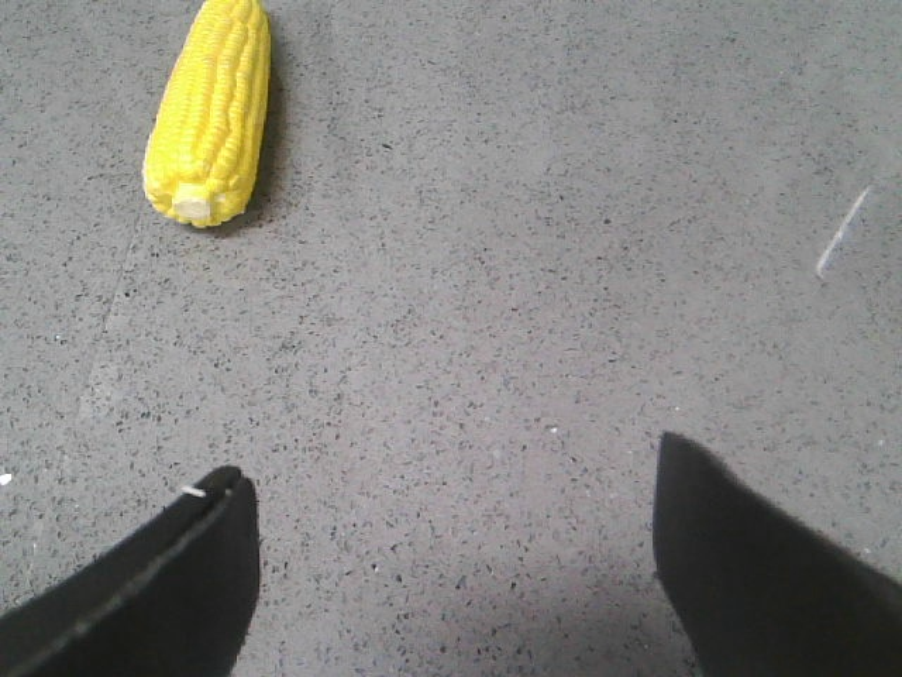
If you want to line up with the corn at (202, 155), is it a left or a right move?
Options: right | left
left
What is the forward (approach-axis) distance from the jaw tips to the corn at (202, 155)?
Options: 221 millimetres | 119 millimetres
221 millimetres
